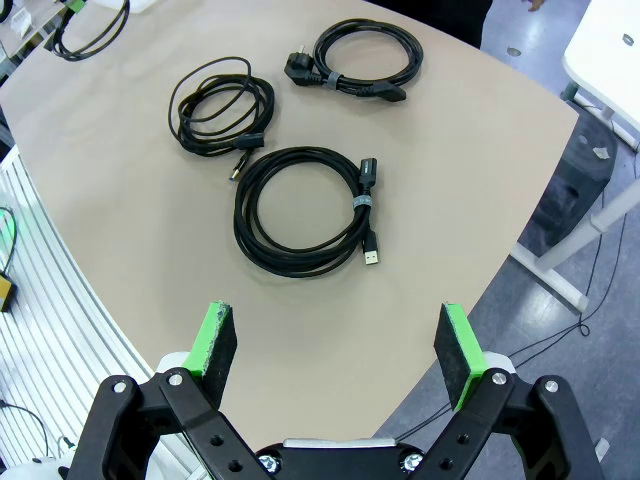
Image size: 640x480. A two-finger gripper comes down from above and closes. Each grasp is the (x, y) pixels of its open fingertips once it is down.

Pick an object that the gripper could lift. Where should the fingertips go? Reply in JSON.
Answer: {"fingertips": [[340, 224], [376, 222]]}

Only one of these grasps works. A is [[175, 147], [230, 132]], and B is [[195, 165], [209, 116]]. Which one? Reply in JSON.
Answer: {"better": "B", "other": "slips"}

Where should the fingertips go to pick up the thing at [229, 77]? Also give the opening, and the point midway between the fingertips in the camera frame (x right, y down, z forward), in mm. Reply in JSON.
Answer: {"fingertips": [[186, 93], [212, 103]], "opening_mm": 58, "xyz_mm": [-175, -213, 466]}

